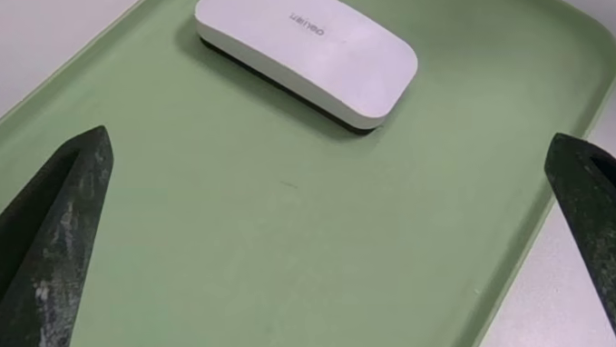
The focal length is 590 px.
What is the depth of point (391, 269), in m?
0.303
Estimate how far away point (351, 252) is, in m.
0.306
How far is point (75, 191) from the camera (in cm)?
10.0
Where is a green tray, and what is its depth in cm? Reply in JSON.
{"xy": [309, 249], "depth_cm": 30.5}
